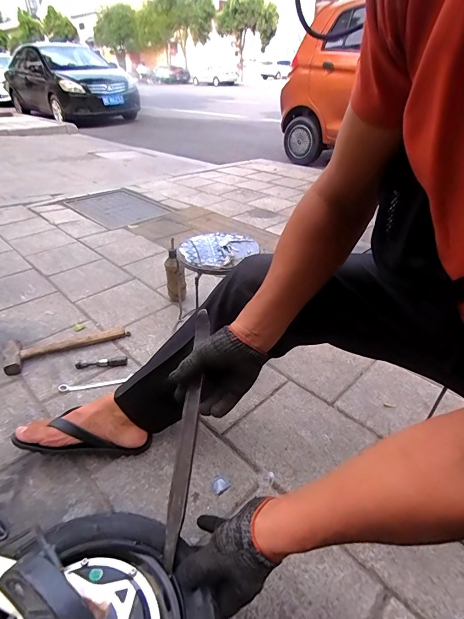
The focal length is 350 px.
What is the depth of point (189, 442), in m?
0.514
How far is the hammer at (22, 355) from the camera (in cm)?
100.1
